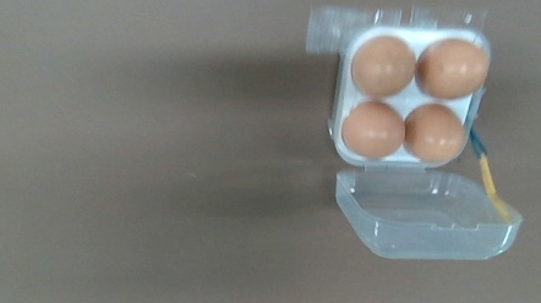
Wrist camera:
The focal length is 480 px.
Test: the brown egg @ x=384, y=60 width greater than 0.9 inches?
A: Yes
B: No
A
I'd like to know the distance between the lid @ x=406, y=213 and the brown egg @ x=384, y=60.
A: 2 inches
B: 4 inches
B
